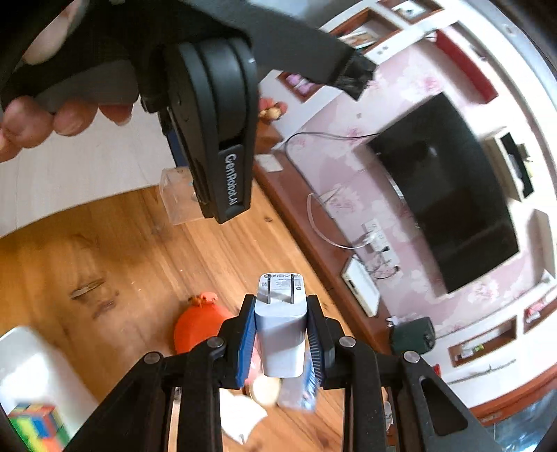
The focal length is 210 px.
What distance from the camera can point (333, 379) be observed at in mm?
63

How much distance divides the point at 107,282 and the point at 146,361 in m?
0.176

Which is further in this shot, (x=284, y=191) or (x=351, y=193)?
(x=351, y=193)

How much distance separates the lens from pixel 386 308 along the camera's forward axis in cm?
136.9

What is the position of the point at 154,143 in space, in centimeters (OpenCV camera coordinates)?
(-80.0, -64.3, 106.7)

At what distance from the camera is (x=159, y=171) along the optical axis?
102.3cm

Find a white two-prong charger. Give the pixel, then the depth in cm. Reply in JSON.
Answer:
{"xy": [280, 330], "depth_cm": 10.7}

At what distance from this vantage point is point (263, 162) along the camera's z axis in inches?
42.99

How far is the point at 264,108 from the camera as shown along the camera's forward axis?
99.9cm

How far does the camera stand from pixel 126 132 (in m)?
0.934

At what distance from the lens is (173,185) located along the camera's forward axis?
0.439 ft

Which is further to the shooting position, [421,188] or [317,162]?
[317,162]

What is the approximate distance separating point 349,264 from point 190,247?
1.004m

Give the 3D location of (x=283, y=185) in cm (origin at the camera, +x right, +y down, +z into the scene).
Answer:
(1.0, -32.5, 112.6)

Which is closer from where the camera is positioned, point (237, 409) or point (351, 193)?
point (237, 409)

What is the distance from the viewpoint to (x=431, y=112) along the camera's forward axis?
2.494 ft

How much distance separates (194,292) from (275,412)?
0.655 feet

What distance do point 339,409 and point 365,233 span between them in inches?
44.72
